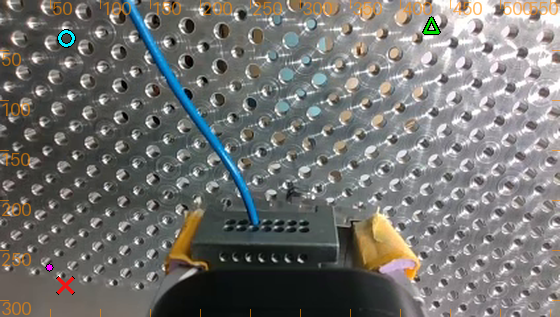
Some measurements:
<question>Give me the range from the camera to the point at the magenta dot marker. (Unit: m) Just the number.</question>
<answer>0.302</answer>
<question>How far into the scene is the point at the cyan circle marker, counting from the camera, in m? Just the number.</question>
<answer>0.237</answer>
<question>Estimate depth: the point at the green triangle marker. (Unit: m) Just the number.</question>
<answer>0.224</answer>
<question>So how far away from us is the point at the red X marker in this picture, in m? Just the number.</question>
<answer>0.308</answer>
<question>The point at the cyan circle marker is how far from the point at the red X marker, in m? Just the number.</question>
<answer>0.186</answer>
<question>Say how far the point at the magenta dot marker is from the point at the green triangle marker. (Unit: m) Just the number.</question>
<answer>0.312</answer>
